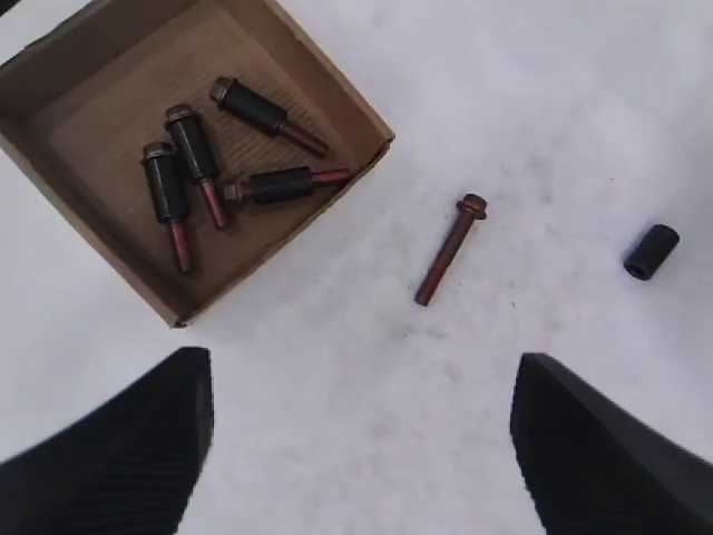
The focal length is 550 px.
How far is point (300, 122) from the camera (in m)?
0.332
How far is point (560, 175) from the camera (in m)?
0.358
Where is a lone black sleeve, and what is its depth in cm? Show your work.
Pixel: (651, 251)
Opposite edges: (631, 276), (669, 227)
Apparent size = √((669 - 631)² + (276 - 227)²) = 62 px
Actual size ≈ 3.8 cm
Distance = focal length · actual size / apparent size = 550 · 3.8 / 62 = 33.7 cm
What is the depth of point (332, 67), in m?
0.301
